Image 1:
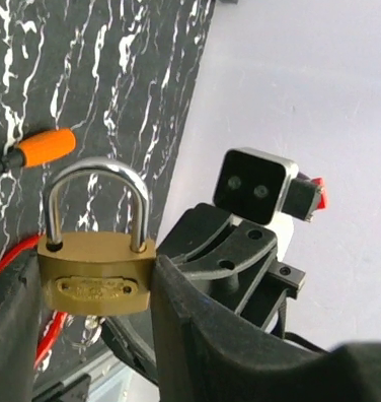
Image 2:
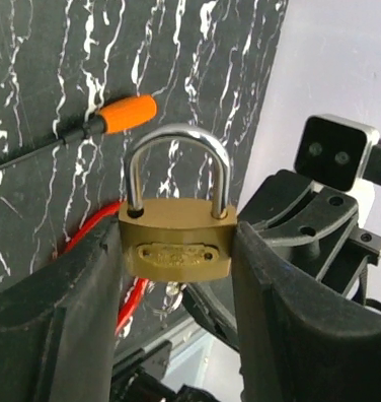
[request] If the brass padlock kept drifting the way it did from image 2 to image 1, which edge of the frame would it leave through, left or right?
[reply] Left.
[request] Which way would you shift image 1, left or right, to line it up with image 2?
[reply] Right.
